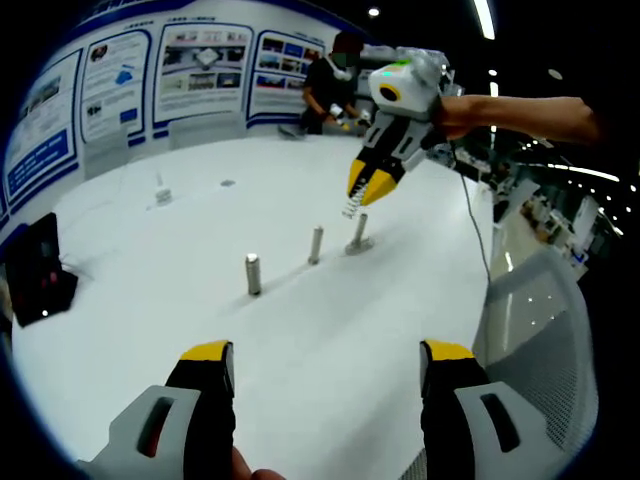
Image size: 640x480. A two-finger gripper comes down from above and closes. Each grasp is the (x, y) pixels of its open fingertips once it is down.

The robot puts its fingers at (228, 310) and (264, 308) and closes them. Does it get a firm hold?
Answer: No

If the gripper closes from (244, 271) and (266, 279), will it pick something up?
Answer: Yes

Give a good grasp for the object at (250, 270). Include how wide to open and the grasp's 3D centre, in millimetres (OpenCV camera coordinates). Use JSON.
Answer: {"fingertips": [[237, 278], [269, 276]], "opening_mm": 38, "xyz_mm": [-79, 37, 229]}

